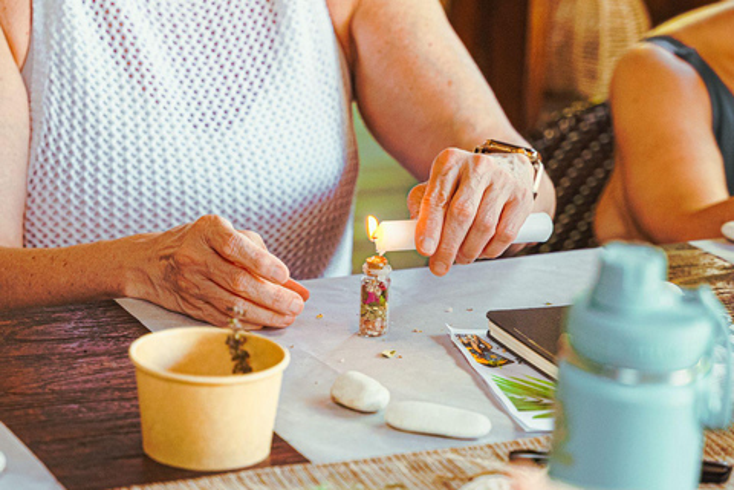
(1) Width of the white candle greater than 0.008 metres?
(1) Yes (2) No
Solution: 1
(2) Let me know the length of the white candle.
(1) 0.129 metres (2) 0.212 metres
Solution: 1
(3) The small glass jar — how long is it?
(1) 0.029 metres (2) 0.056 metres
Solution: 2
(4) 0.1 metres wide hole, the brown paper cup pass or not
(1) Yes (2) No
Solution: 1
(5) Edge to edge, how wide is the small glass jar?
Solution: 0.019 metres
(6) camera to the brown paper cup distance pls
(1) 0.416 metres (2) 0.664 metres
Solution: 2
